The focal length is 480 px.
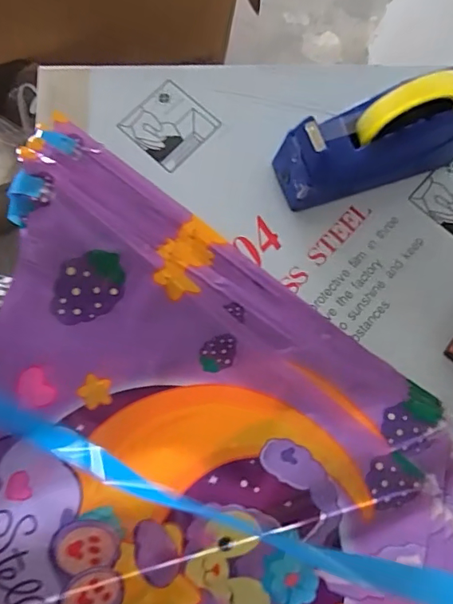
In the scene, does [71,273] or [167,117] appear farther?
[167,117]

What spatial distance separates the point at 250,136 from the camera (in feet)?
1.969

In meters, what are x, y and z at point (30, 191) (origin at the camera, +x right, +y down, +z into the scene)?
(-0.224, -0.125, 0.525)

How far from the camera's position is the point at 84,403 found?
1.574 feet

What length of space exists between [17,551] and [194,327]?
0.281 m

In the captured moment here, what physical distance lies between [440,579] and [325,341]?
254 mm

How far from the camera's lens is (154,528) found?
440 mm

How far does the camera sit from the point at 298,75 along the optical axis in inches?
24.79

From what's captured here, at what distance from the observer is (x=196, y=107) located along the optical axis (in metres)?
0.607

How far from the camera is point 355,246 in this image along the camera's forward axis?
58.4 centimetres

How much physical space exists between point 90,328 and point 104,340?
2.1 centimetres

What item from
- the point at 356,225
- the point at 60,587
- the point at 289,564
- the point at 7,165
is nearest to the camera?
the point at 60,587

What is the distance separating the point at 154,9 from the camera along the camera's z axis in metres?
0.848

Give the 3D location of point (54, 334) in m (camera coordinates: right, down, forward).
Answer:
(-0.192, 0.037, 0.507)

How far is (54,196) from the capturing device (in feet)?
1.727

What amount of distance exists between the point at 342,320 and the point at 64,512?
357mm

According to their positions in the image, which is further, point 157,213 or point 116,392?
point 157,213

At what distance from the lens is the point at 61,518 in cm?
43.1

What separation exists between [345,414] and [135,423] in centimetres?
21.7

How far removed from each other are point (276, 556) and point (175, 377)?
0.202 m

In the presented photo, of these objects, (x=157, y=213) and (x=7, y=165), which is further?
(x=7, y=165)

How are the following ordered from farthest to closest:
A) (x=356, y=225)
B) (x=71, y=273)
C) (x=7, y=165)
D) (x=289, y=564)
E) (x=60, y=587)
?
(x=7, y=165) → (x=356, y=225) → (x=71, y=273) → (x=289, y=564) → (x=60, y=587)

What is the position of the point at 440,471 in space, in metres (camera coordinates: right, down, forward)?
(0.209, 0.172, 0.503)
